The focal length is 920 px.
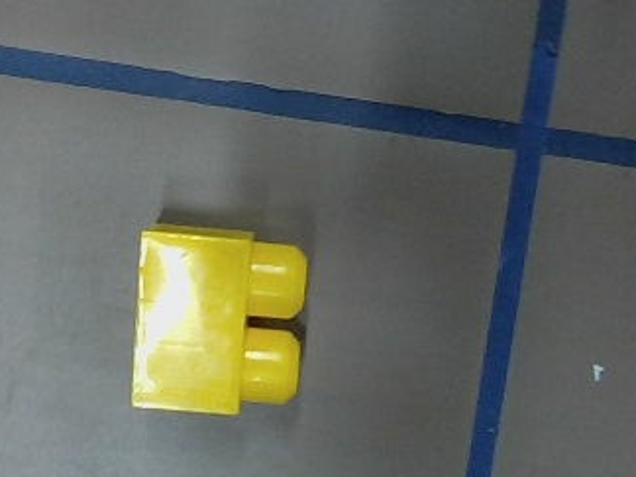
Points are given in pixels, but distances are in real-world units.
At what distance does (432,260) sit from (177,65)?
11.5 cm

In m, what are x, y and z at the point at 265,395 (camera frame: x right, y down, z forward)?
(-0.019, 0.058, 0.336)

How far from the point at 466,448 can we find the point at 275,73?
160mm

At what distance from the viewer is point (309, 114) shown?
1.082ft

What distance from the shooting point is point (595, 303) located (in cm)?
34.5

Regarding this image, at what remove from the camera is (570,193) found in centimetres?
33.8

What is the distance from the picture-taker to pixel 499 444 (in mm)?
354

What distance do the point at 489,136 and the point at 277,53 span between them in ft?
0.27

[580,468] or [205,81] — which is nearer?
[205,81]

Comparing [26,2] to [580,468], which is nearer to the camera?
[26,2]

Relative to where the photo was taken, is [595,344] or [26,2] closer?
[26,2]

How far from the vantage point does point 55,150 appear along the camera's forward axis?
330 mm

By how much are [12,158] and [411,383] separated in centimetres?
16.7

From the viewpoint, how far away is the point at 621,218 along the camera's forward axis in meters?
0.34

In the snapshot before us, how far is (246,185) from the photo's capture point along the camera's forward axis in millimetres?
334

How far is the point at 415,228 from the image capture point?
0.34m

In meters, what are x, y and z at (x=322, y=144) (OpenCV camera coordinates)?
(0.002, -0.034, 0.332)

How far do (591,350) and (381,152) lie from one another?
0.366 feet

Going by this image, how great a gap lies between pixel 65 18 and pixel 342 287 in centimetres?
13.5

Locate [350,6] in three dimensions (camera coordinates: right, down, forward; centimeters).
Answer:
(1.1, -8.1, 32.4)

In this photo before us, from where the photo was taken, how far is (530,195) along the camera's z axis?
13.29 inches
